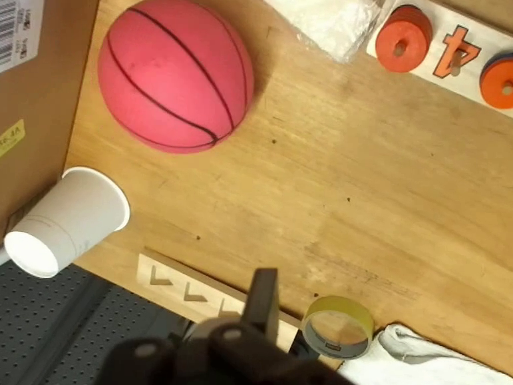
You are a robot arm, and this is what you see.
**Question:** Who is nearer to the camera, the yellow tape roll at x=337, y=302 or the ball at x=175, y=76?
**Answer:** The ball is closer.

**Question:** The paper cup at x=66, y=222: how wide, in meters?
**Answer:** My estimate is 0.073 m.

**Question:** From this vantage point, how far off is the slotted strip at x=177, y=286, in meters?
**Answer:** The camera is 0.627 m from the slotted strip at x=177, y=286.

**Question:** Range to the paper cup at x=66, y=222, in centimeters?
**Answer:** Depth: 51.0 cm.

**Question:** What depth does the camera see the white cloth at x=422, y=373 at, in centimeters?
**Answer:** The white cloth at x=422, y=373 sits about 59.6 cm away.

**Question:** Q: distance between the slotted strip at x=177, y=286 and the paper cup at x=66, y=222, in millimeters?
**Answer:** Roughly 165 mm.

